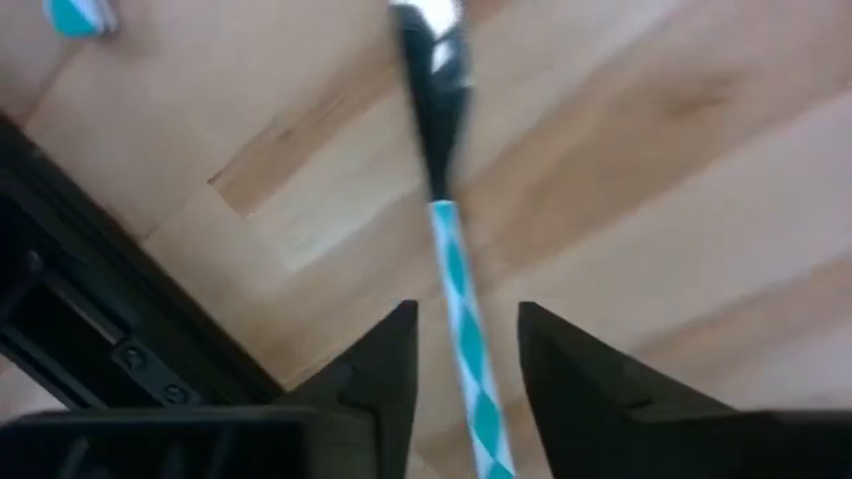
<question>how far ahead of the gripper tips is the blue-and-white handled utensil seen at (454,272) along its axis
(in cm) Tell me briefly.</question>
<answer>Approximately 3.2 cm.</answer>
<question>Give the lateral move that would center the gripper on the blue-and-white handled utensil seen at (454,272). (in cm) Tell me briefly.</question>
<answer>Close to 0.2 cm left.</answer>
